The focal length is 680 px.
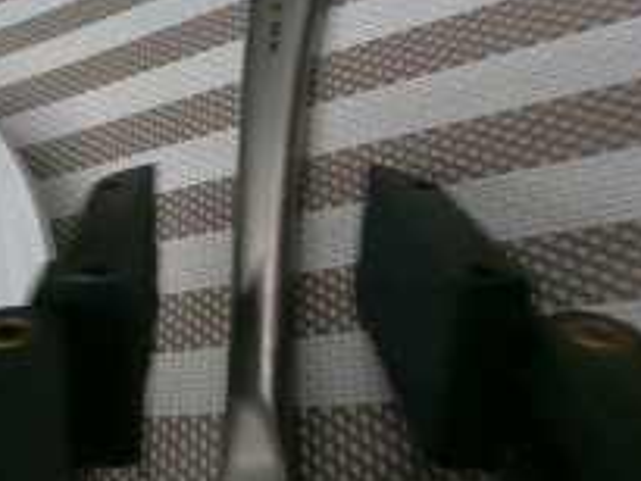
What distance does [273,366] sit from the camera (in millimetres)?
112

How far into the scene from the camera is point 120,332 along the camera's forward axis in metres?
0.074

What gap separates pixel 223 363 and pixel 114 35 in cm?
9.3

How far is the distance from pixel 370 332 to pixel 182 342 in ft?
0.120

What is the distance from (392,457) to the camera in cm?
10.5

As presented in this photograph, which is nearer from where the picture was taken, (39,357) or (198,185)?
(39,357)

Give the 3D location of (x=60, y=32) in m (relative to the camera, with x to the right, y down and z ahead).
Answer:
(-0.070, -0.057, 0.173)

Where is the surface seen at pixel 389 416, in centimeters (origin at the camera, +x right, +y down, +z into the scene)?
(1.0, 2.6, 10.7)

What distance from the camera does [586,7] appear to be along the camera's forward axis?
12.1 centimetres

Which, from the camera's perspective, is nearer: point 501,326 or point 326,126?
point 501,326

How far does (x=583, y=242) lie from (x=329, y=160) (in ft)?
0.143

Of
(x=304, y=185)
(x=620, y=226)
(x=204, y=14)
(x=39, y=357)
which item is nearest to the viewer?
(x=39, y=357)

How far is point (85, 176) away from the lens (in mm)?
149

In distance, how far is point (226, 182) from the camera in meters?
0.134

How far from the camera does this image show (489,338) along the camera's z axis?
0.238ft

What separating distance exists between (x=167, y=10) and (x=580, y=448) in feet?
0.445

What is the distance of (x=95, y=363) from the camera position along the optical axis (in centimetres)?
7.5

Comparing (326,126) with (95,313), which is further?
(326,126)

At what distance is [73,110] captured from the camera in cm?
15.9

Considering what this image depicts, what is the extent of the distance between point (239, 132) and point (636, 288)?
0.232ft

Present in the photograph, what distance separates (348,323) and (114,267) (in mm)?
49

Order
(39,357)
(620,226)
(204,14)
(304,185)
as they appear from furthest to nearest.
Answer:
(204,14) → (304,185) → (620,226) → (39,357)

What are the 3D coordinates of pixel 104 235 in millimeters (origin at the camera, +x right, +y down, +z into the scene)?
(-27, 0, 81)
